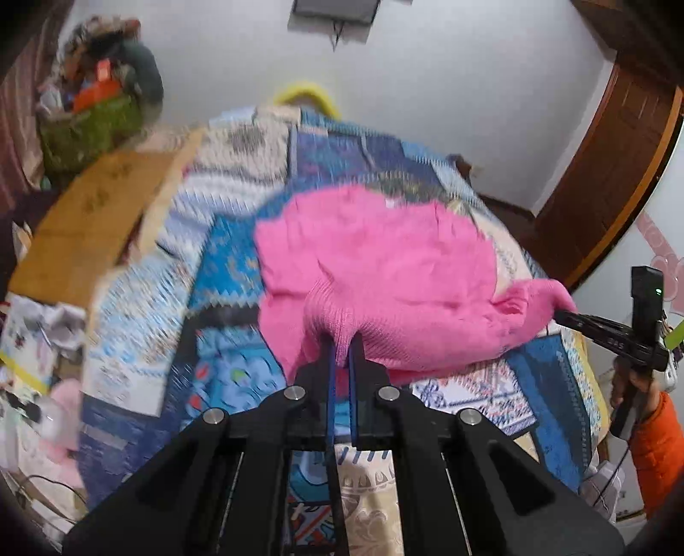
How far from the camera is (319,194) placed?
0.381m

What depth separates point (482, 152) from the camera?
1538 millimetres

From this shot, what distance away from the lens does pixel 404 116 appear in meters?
1.327

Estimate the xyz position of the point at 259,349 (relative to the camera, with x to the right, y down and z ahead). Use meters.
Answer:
(-0.072, 0.063, 0.211)

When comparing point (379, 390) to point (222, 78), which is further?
point (222, 78)

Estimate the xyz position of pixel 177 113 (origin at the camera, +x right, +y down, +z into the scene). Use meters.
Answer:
(-0.959, -0.942, 1.074)

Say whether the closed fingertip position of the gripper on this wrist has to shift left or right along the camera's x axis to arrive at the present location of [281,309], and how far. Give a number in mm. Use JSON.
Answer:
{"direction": "left", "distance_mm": 59}

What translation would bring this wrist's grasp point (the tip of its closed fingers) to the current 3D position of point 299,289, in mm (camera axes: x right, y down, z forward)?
(-43, -22, 128)

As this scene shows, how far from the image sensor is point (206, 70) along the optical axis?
3.054ft

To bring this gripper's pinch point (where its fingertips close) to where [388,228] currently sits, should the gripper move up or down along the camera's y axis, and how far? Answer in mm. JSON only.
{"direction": "up", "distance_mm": 98}

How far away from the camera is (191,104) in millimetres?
1059

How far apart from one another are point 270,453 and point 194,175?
54.9cm

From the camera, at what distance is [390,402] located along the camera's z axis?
73 mm

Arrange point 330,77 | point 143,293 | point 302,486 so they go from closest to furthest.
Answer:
point 302,486 < point 143,293 < point 330,77

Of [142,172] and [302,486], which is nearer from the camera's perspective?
[302,486]

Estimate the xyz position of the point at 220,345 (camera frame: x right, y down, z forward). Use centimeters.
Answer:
(-11.4, 6.5, 22.1)

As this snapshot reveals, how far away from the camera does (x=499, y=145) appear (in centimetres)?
148.4

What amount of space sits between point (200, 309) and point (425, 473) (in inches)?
10.57

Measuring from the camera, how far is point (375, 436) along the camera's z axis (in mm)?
64

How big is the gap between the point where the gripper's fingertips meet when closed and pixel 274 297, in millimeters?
144

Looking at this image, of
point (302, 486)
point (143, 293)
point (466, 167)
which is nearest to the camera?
point (302, 486)

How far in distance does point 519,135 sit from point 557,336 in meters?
1.795

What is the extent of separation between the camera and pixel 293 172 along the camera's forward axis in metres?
0.540

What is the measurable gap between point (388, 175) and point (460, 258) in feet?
0.876

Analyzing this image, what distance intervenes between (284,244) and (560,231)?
2342 mm

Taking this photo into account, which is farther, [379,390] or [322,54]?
[322,54]

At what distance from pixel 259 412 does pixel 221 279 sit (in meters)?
0.230
